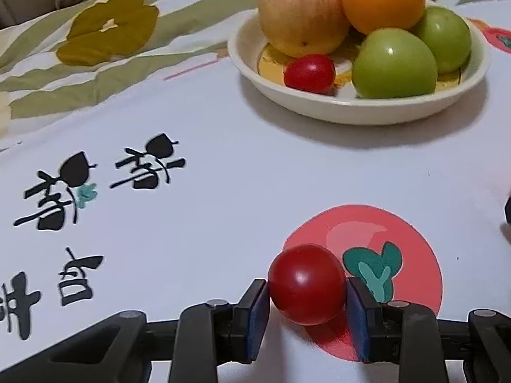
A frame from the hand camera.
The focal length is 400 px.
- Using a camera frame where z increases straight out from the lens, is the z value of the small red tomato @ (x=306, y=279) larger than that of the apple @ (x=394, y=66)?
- No.
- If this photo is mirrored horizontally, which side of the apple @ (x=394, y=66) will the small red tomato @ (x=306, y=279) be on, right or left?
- Right.
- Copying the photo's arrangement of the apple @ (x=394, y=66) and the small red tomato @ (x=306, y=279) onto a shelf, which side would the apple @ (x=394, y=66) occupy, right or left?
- Right.
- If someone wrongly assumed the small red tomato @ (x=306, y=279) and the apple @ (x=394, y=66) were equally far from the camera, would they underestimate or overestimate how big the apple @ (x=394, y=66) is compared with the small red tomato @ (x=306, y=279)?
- Underestimate.
